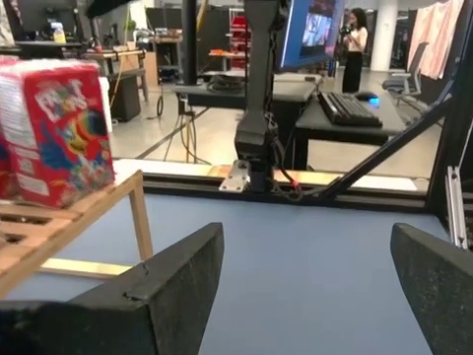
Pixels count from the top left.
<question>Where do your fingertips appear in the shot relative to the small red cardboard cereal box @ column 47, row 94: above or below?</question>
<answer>Below.</answer>
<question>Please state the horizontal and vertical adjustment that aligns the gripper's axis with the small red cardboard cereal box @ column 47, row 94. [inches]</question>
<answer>8.0 inches left; 1.3 inches up.</answer>
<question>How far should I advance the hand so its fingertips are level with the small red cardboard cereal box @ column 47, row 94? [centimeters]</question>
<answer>17.3 centimeters.</answer>
